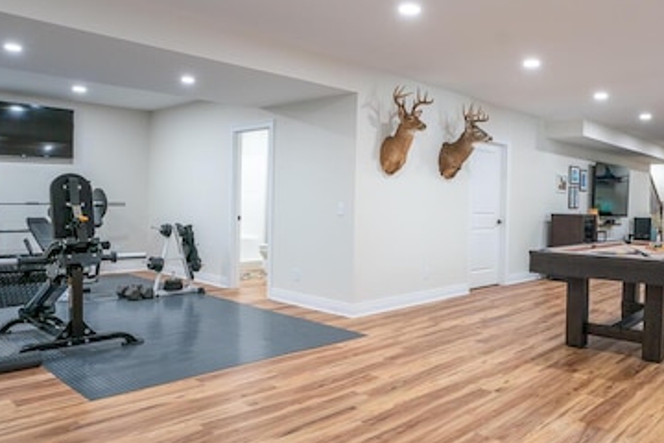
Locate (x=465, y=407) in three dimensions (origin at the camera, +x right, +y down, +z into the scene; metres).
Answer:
(0.80, 1.09, 3.08)

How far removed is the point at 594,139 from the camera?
324 inches

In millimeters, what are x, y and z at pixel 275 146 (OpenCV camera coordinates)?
(-623, -903, 6539)

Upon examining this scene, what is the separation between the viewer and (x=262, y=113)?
6.88 m

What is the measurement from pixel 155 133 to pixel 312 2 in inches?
241

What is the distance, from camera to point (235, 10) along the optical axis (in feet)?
13.0

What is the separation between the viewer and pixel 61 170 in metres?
8.61

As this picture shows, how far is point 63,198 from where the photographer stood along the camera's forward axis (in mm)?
4823

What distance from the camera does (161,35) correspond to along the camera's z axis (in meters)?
4.11

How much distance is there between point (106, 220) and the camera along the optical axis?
9.02 m

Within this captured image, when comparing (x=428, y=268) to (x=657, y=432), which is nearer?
(x=657, y=432)

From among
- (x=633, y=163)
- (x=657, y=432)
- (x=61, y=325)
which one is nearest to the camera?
(x=657, y=432)

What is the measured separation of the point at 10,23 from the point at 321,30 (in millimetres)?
2031

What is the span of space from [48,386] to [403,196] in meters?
3.61

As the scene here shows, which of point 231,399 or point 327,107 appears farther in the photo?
point 327,107

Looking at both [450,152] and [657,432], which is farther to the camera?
[450,152]

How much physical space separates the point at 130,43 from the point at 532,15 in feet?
9.45

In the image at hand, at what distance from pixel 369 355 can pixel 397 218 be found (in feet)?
6.71

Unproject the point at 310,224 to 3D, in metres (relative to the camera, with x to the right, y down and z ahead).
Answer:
(-0.19, 0.02, 6.01)

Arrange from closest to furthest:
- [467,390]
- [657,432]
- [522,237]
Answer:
1. [657,432]
2. [467,390]
3. [522,237]

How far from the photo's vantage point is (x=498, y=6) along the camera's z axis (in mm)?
3478

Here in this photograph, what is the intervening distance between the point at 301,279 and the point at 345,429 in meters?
3.37

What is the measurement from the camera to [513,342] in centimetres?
442
